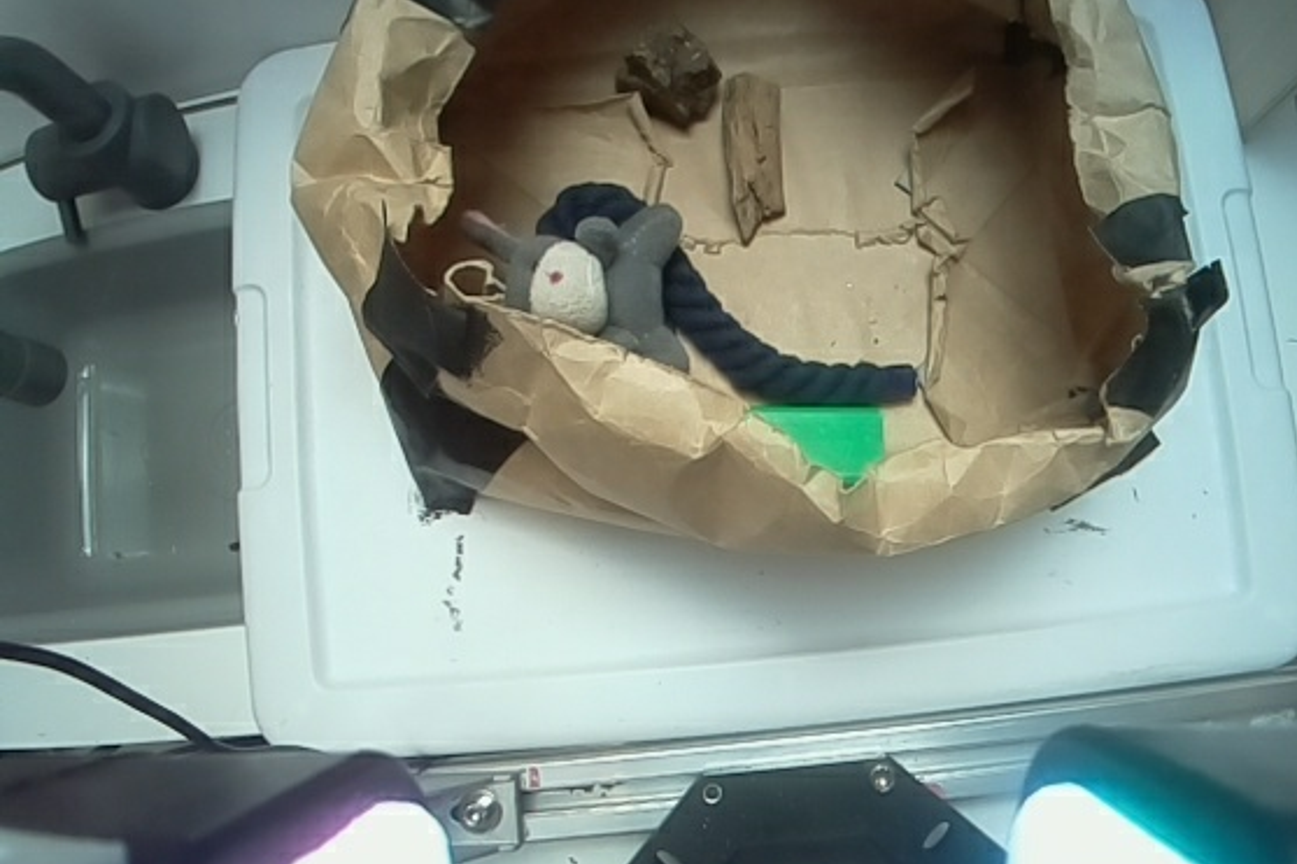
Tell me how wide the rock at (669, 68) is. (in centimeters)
3.6 cm
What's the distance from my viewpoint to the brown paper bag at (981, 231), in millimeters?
298 mm
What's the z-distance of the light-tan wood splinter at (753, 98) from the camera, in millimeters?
298 mm
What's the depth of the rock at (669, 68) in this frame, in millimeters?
287 mm
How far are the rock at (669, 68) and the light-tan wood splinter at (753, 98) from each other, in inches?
1.4 in
